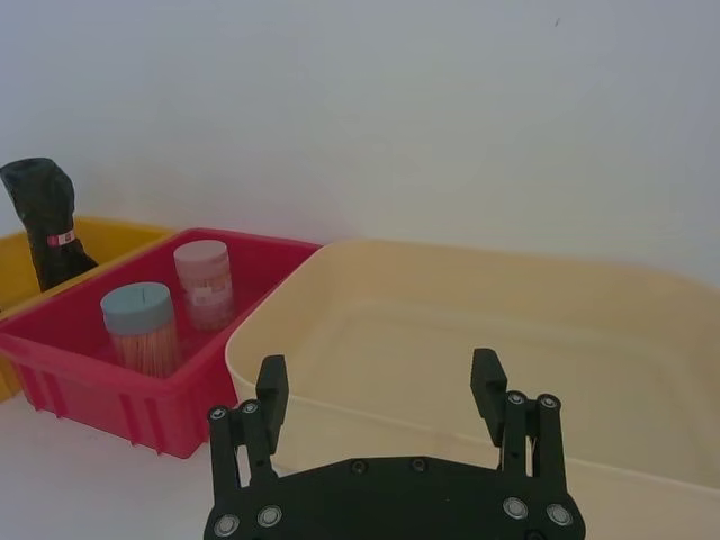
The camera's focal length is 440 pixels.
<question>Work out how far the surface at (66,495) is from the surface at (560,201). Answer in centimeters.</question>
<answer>44.0 cm</answer>
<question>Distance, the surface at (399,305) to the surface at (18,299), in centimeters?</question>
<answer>43.4 cm</answer>
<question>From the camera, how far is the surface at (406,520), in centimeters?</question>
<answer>10.0 cm</answer>
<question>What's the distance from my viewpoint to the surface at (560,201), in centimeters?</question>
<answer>39.5 cm</answer>
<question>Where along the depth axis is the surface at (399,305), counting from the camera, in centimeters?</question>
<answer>47.9 cm</answer>
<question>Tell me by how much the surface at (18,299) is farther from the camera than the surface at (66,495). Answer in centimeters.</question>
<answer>21.3 cm</answer>
